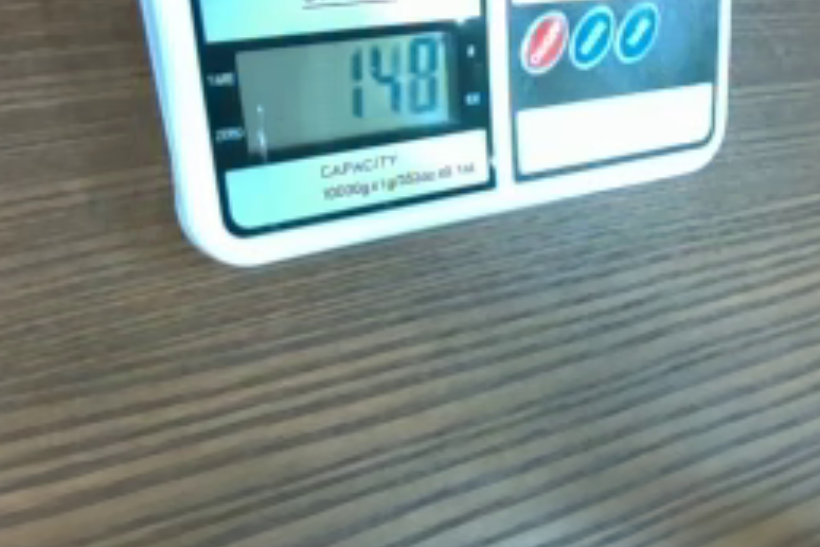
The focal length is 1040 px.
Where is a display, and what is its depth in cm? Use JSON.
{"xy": [335, 90], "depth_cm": 21.2}
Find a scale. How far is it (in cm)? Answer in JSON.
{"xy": [440, 7], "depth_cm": 22.0}
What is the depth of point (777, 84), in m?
0.310
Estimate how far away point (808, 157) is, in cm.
32.3
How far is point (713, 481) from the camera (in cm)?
32.8
